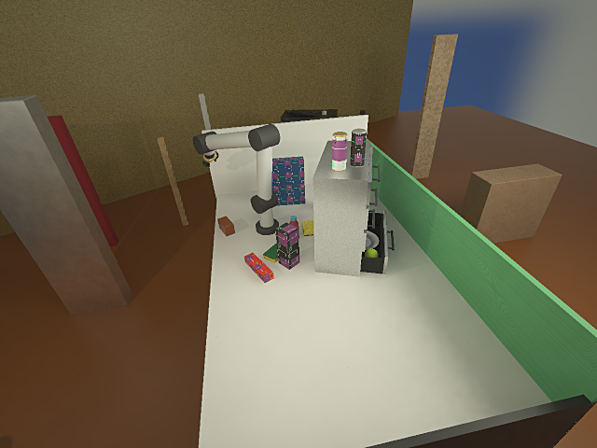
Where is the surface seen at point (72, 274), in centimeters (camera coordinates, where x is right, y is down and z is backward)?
(-140.9, 31.7, -190.7)

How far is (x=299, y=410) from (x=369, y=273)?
2.067ft

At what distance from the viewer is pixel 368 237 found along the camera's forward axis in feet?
4.955

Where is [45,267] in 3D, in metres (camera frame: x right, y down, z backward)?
(-1.526, 0.261, -1.845)

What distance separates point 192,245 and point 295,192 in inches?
51.07

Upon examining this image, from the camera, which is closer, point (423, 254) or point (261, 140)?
point (261, 140)

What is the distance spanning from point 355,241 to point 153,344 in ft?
4.702

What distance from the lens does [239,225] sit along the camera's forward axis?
5.549 feet

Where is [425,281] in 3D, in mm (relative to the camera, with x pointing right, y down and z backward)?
(530, 239, -1275)

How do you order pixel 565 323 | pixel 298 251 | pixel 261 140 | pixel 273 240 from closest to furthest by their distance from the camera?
pixel 565 323, pixel 261 140, pixel 298 251, pixel 273 240

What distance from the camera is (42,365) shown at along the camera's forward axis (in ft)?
5.795

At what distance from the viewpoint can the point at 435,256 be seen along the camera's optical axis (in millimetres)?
1347

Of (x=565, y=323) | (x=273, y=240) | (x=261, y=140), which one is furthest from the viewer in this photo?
(x=273, y=240)

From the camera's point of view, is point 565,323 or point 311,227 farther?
point 311,227

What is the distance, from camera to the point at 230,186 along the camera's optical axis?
1988mm

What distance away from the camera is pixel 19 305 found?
2.165m

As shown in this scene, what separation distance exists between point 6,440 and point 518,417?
2.109 meters

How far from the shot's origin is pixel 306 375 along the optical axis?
959 millimetres

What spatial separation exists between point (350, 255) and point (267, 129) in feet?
2.081

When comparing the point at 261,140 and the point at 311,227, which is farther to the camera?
the point at 311,227

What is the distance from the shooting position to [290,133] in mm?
1876

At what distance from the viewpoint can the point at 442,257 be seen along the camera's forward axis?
1292 mm

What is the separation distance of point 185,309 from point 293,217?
1115 millimetres
